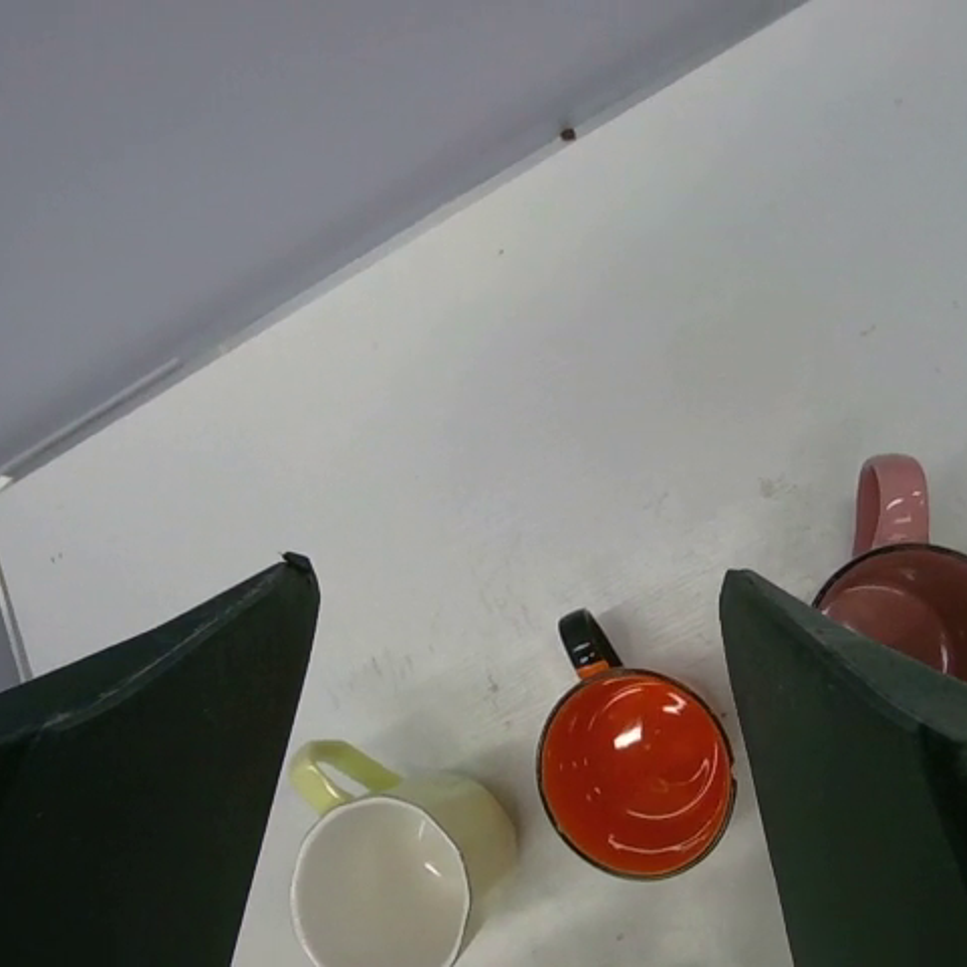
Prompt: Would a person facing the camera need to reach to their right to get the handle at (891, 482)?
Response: no

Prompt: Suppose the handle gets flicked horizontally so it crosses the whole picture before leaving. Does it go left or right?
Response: left

